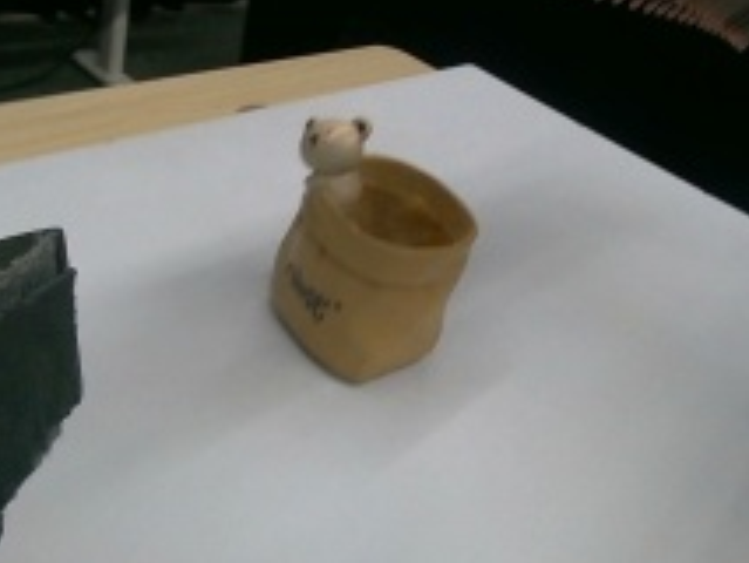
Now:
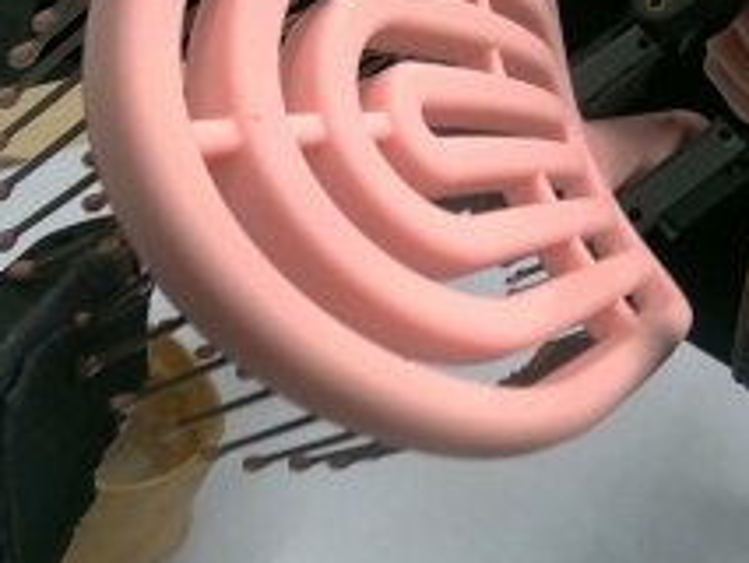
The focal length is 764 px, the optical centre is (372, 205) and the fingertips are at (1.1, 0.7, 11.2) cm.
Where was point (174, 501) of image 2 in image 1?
[437, 283]
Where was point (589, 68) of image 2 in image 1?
out of view
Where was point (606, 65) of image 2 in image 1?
out of view
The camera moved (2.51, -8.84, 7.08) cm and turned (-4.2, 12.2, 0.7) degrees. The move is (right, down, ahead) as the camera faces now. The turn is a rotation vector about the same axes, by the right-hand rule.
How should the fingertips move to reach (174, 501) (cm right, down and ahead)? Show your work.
In image 1: (437, 283)
Lens distortion: small
Without the rotation = (437, 283) rotated by (4.2, -12.2, -0.7) degrees = (274, 227)
Parallax in y = 227 - 501 = -274 px
Pixels from centre = 227 - 205 = 22 px
Depth = (focal length · move down - pixels from centre · move ahead) / parallax = (764 · (-8.84) - 22 · 7.08) / (-274) = (-6753.76 - 155.76) / (-274) = -6909.52 / (-274) = 25.2 cm
Right of the camera = (x - centre x) · depth / focal length = (174 - 372) · 25.2 / 764 = -6.5 cm
Down from the camera = (y - centre y) · depth / focal length = (501 - 205) · 25.2 / 764 = 9.8 cm
Offset = (right, down, depth) - fingertips = (-6.5, 9.8, 25.2) - (1.1, 0.7, 11.2) = (-7.6, 9.1, 14.0) cm
Would closing now pinch that exact spot? no
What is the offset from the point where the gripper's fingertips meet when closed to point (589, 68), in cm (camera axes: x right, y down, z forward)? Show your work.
In image 1: out of view, so can't triangulate
Estimated depth ≈ 17.1 cm
Right of the camera = (x - centre x) · depth / focal length = (589 - 372) · 17.1 / 764 = 4.9 cm
Down from the camera = (y - centre y) · depth / focal length = (68 - 205) · 17.1 / 764 = -3.1 cm
Offset = (right, down, depth) - fingertips = (4.9, -3.1, 17.1) - (1.1, 0.7, 11.2) = (3.8, -3.8, 5.9) cm
Would closing now pinch that exact spot? no
